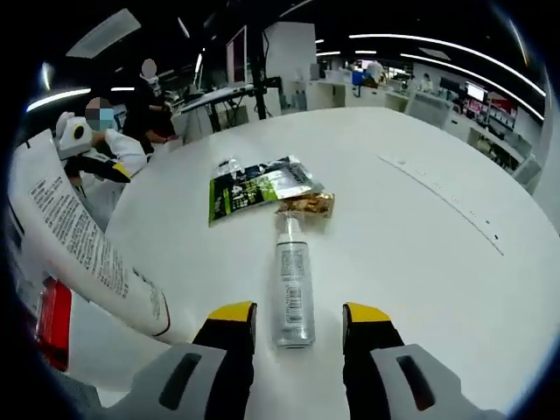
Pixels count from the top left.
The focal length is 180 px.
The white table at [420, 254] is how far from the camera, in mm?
164 millimeters
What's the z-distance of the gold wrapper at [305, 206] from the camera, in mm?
217 millimeters
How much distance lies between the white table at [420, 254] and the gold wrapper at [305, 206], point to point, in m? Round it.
0.15 meters
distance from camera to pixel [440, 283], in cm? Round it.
13 centimeters
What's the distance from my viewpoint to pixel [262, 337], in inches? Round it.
5 inches
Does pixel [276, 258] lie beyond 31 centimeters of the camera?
no
